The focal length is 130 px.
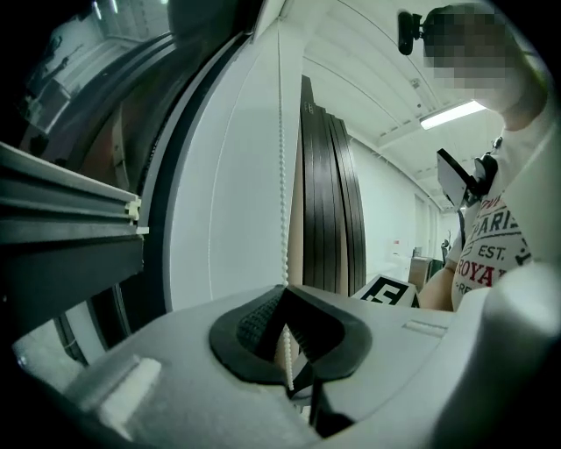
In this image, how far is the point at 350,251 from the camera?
0.549 metres

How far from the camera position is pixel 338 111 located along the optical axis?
1572 mm

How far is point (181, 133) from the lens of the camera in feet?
0.634

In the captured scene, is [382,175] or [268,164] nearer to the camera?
[268,164]

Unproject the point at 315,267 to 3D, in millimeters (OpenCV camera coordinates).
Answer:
(101, 138, 393)

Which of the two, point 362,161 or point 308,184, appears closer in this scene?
point 308,184

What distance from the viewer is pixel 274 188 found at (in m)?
0.289

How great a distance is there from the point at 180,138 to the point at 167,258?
231mm

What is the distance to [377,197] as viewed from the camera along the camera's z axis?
2088 millimetres

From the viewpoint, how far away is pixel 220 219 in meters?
0.247

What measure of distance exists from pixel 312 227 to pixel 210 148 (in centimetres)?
32.9

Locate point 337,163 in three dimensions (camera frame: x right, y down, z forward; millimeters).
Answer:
(258, -276, 562)

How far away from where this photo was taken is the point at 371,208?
1.996 metres

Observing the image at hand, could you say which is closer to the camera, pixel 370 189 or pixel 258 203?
pixel 258 203

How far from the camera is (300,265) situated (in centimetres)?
35.8

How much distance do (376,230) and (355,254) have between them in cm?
193.0

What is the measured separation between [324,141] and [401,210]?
3103 mm
